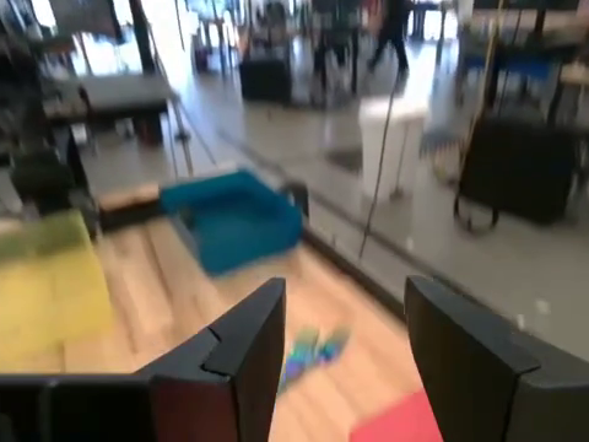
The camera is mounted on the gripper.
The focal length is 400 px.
1. How far is the spot at (5, 359) from me, looking through this camera?
0.48 m
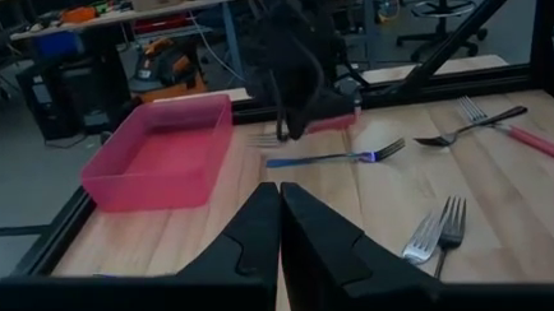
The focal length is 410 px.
2. How far is the spot at (1, 214) from me, looking through this camera?
2.22 m
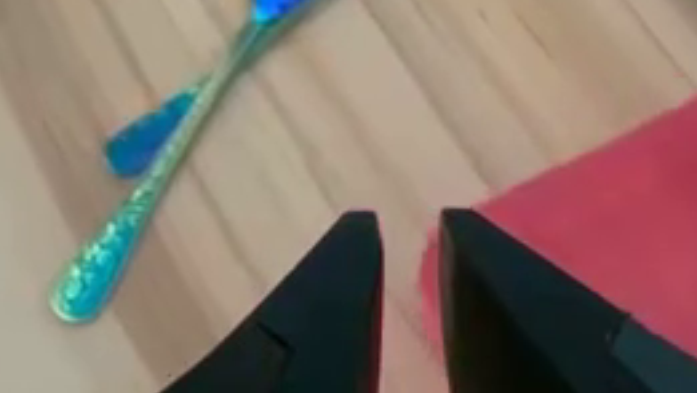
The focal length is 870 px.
3. How far is the spot at (84, 199) from me, looking through this camera?
0.33 m
